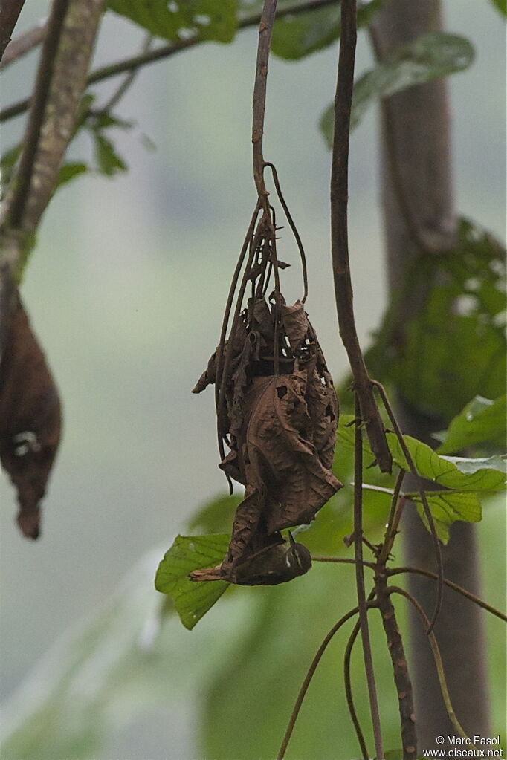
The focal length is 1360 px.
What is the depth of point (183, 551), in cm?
146.6
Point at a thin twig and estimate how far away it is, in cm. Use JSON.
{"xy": [424, 499], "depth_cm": 121.1}
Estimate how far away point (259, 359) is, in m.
1.25
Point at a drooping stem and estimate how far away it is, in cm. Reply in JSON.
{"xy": [398, 666], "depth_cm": 125.1}
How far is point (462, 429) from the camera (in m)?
1.75
